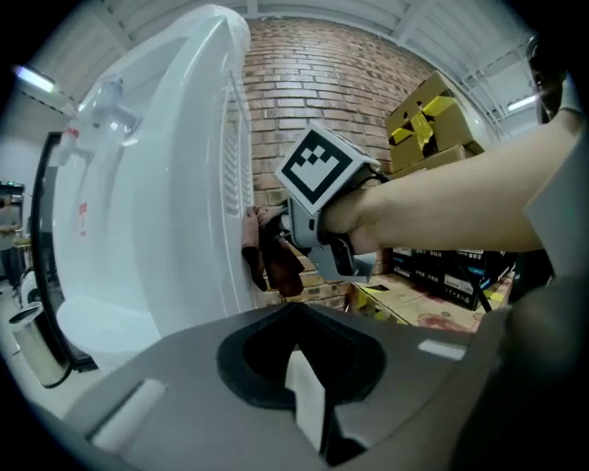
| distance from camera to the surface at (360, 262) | 16.2 cm. |
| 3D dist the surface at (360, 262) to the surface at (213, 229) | 16.7 cm. |
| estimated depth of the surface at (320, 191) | 11.6 cm. |
